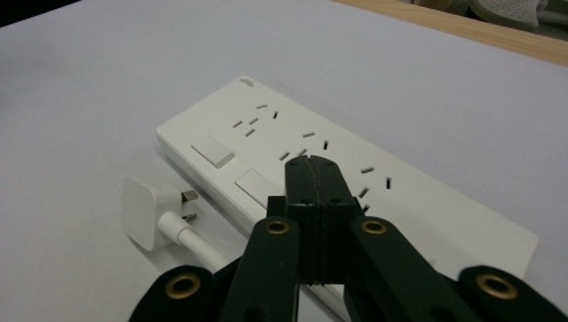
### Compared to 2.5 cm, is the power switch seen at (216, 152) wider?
No.

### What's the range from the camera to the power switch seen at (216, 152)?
179 mm.

